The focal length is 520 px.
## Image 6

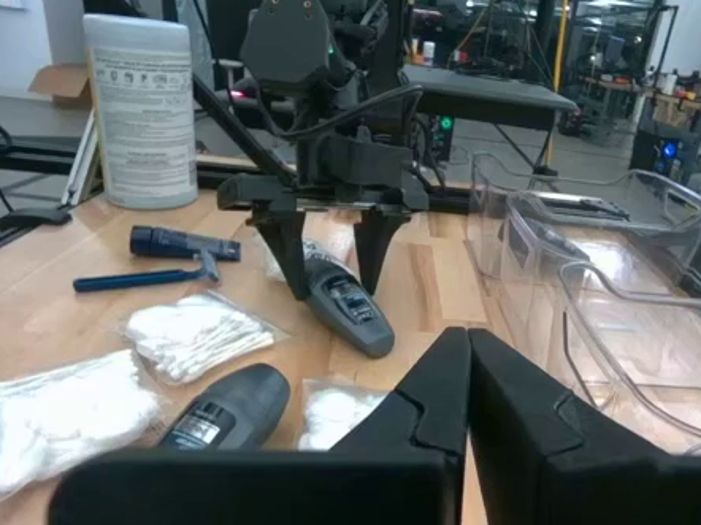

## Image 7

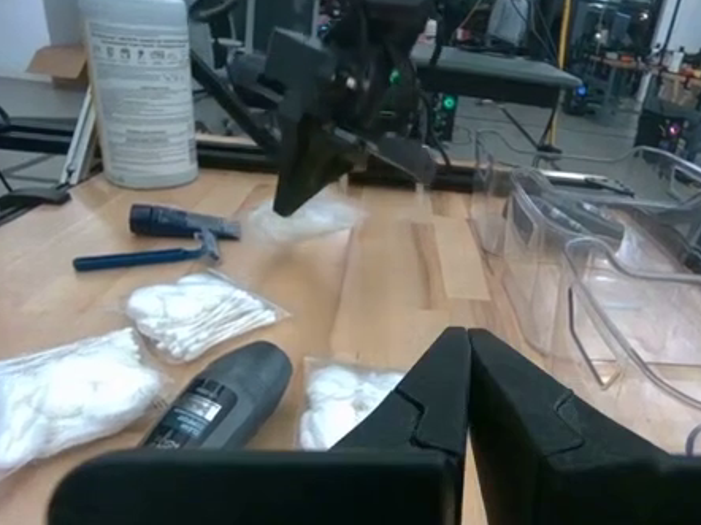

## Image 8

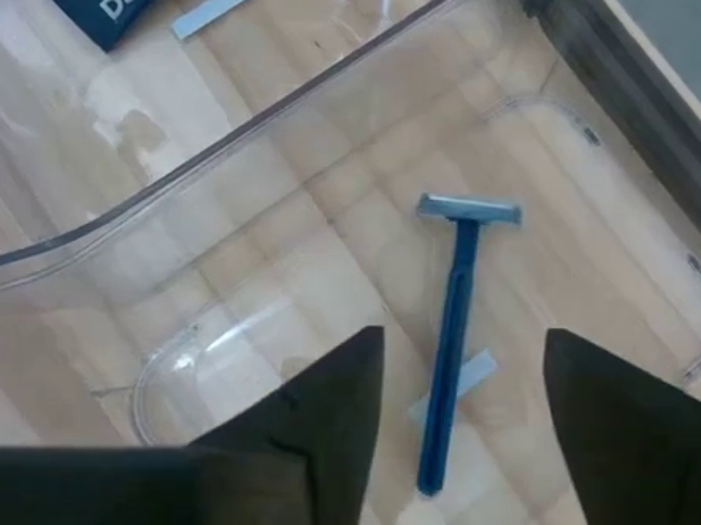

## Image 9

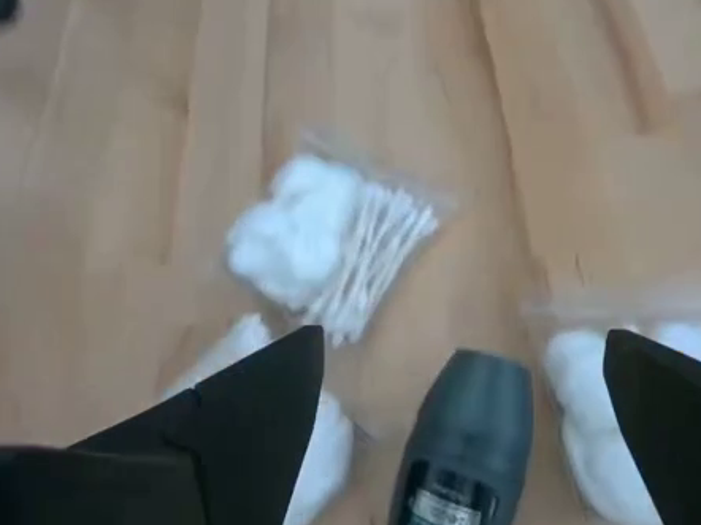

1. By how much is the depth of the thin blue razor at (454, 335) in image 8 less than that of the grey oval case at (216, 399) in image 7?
5.9 centimetres
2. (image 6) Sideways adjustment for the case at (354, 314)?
6.7 centimetres to the left
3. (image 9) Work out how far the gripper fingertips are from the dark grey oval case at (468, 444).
8.7 centimetres
